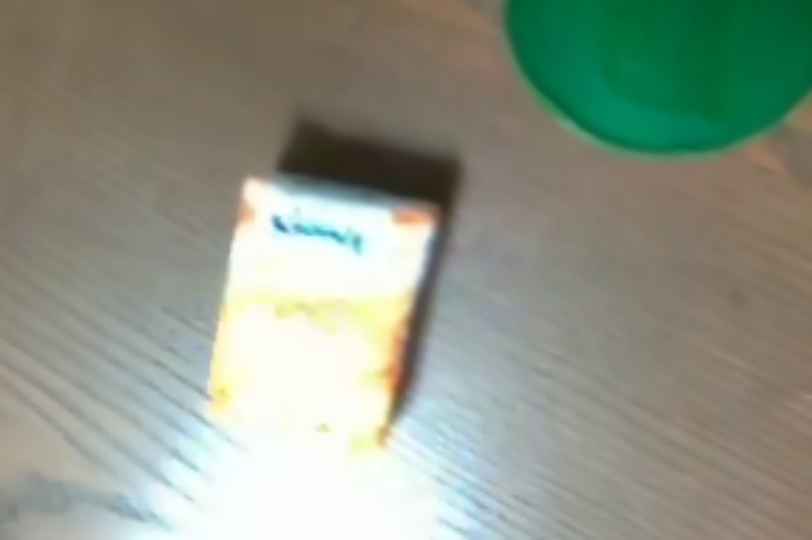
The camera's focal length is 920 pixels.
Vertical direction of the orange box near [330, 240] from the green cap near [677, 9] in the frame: down
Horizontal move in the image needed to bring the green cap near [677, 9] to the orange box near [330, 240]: left.
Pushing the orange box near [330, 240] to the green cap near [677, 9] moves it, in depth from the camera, closer
